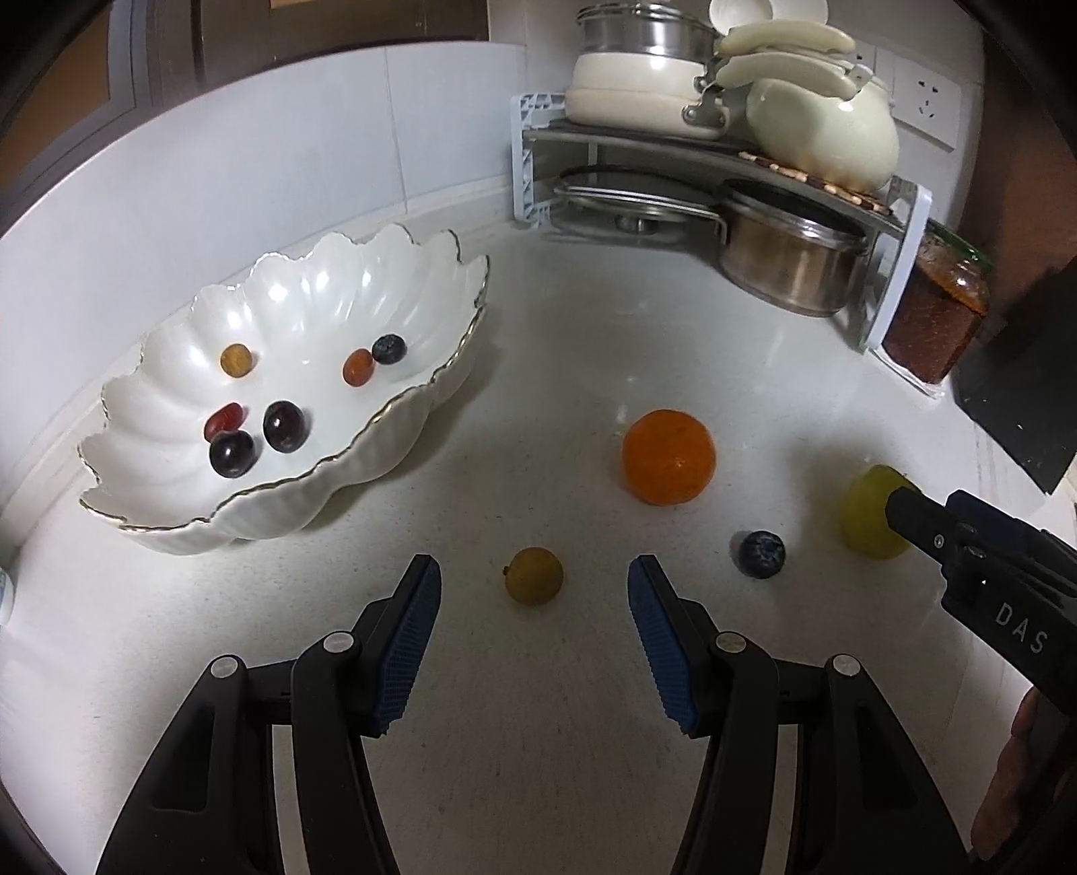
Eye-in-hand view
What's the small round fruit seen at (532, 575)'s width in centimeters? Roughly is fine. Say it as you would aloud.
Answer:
two centimetres
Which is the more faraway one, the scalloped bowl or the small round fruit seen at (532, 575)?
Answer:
the scalloped bowl
